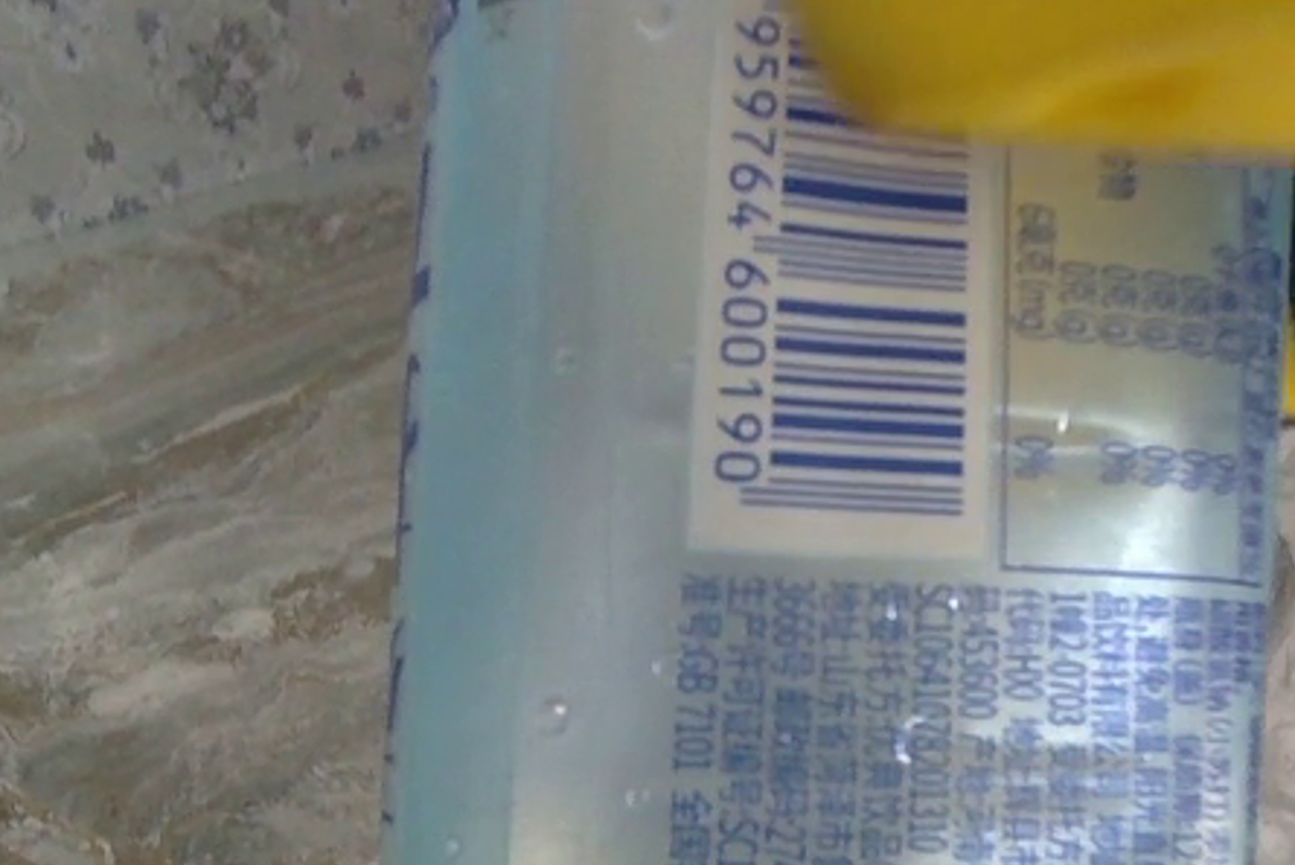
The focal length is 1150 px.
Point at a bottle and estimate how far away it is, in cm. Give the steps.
Position in the image: (842, 540)
Edges: (399, 533), (1271, 574)
Apparent span = √((1271 - 399)² + (574 - 533)²) = 873 px
Physical span ≈ 4.6 cm
Depth = focal length × physical span / apparent span = 1150 × 4.6 / 873 = 6.1 cm
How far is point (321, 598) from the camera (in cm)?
36.4
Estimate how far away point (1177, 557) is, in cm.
6.0
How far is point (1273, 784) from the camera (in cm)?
39.1
